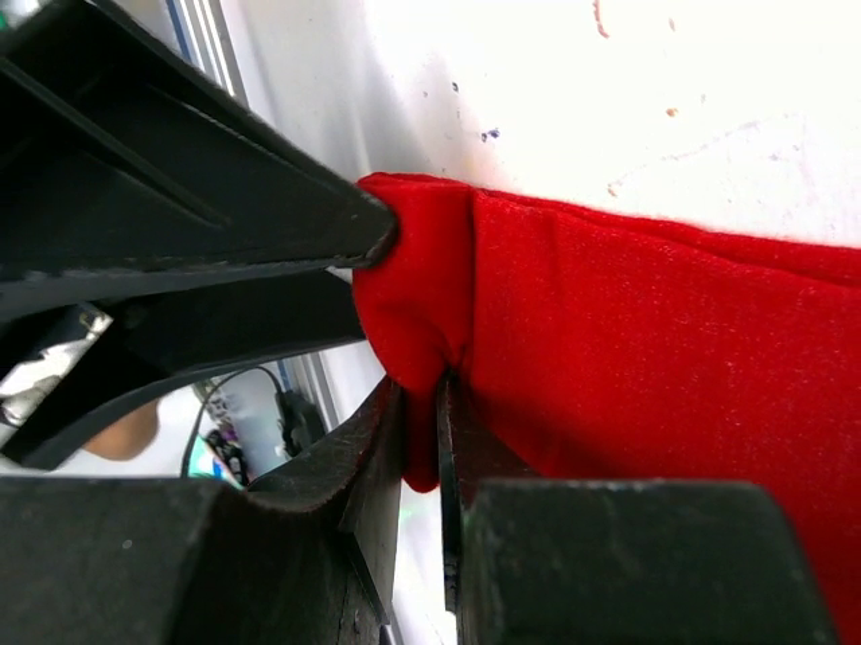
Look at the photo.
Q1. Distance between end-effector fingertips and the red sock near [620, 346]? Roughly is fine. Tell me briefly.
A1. Around 0.06 meters, I'd say.

